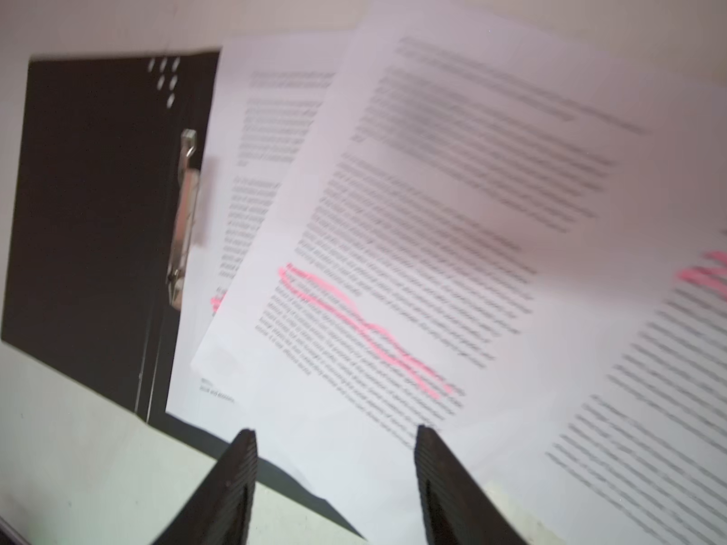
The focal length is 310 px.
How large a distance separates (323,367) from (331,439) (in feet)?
0.154

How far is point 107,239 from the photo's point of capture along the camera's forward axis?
273 mm

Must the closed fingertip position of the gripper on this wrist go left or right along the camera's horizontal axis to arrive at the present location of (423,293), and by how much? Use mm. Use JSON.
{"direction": "right", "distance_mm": 47}

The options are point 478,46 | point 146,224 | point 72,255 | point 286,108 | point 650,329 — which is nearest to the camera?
point 650,329

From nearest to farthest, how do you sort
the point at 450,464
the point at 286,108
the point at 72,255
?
the point at 450,464
the point at 286,108
the point at 72,255

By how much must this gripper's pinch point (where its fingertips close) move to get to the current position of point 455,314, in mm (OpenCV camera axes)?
(66, -26, 100)

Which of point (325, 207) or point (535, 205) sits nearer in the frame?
point (535, 205)

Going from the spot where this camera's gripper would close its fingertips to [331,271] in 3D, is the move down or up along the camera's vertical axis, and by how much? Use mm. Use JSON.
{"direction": "up", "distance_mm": 50}

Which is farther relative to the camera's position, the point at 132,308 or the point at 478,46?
the point at 132,308

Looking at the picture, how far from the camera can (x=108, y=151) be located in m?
0.274

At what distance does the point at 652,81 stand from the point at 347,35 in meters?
0.176

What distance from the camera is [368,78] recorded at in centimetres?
20.9

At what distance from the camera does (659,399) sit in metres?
0.170

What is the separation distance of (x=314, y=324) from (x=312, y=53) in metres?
0.185

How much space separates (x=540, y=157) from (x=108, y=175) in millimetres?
361

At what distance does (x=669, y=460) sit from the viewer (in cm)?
16.9

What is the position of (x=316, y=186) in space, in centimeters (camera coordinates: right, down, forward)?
(-3.5, -5.8, 21.7)

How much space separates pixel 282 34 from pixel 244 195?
11.8 centimetres

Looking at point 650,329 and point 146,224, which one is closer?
point 650,329

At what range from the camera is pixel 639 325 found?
172 millimetres

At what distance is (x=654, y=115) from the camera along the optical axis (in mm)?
172

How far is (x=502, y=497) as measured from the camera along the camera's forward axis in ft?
0.614

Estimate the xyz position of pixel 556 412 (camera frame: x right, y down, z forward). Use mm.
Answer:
(105, 73, 181)

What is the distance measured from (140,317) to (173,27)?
246mm

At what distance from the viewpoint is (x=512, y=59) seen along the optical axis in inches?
7.39

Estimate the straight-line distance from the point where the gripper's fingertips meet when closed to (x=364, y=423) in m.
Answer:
0.122

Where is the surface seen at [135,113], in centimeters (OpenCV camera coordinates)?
(-21.5, -14.0, 26.5)
